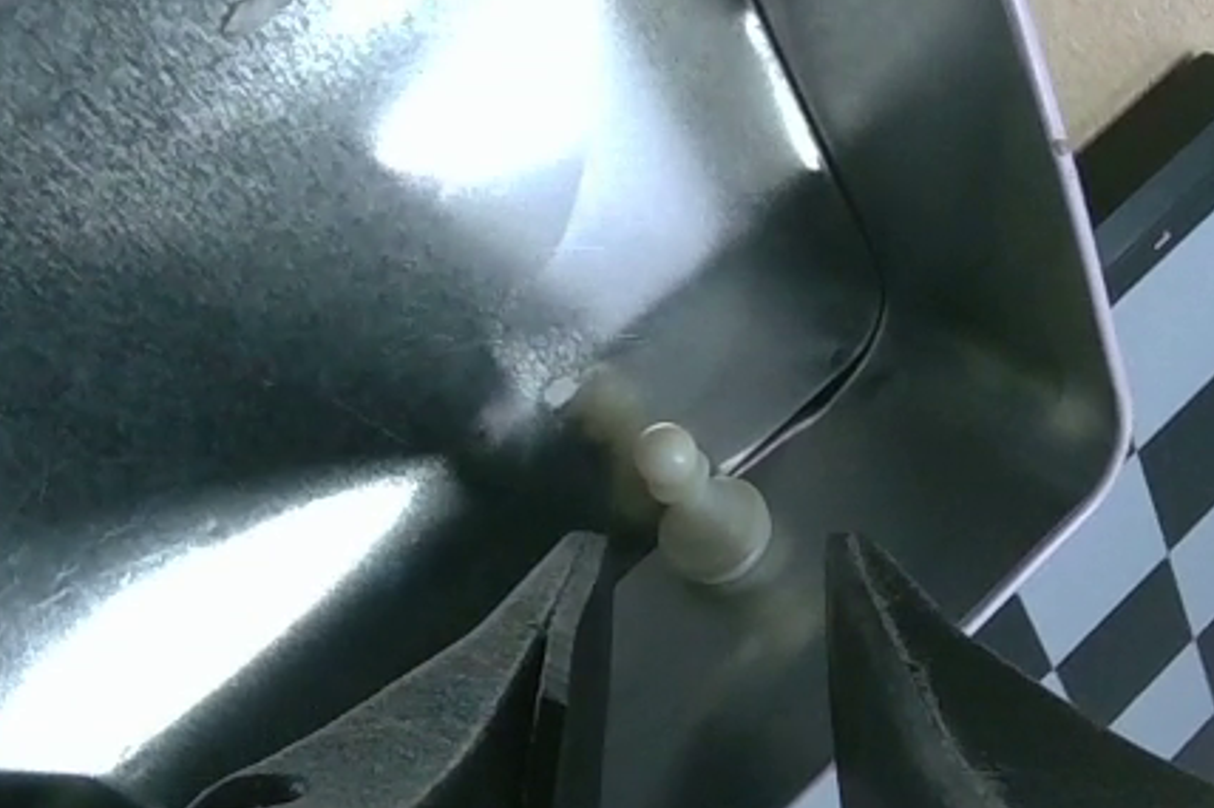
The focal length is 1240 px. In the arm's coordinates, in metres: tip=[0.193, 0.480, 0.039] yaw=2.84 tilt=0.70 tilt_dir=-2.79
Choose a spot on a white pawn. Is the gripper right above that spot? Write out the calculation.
White pawn: pixel (719, 523)
Where the gripper would land: (640, 483)
Error right in the picture ≈ 0.008 m
Error up in the picture ≈ -0.006 m
Picture right, in the arm's axes = (cos(yaw), sin(yaw)) = (cos(2.84), sin(2.84)) = (-0.955, 0.297)
Picture up, in the arm's axes = (-sin(yaw), cos(yaw)) = (-0.297, -0.955)
Move = error right × picture right + error up × picture up = 0.008 × (-0.955, 0.297) + (-0.006) × (-0.297, -0.955) = (-0.006, 0.008) m
Target = tip + move = (0.193, 0.480) + (-0.006, 0.008) = (0.187, 0.488) m
Length of the move = √((-0.006)² + 0.008²) = 0.010 m
Lined up (within 0.02 m)? 0.010 < 0.02, so yes
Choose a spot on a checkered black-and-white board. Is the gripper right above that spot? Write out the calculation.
Checkered black-and-white board: pixel (1170, 622)
Where the gripper would land: (640, 483)
Error right in the picture ≈ 0.115 m
Error up in the picture ≈ -0.068 m
Picture right, in the arm's axes = (cos(yaw), sin(yaw)) = (cos(2.84), sin(2.84)) = (-0.955, 0.297)
Picture up, in the arm's axes = (-sin(yaw), cos(yaw)) = (-0.297, -0.955)
Move = error right × picture right + error up × picture up = 0.115 × (-0.955, 0.297) + (-0.068) × (-0.297, -0.955) = (-0.090, 0.099) m
Target = tip + move = (0.193, 0.480) + (-0.090, 0.099) = (0.103, 0.579) m
Length of the move = √((-0.090)² + 0.099²) = 0.134 m
Lined up (within 0.02 m)? 0.134 ≥ 0.02, so no
